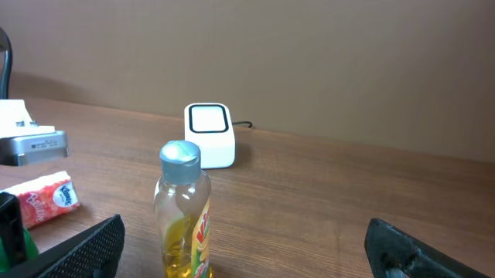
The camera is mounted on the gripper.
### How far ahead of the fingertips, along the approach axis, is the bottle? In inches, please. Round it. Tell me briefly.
Estimated 3 inches.

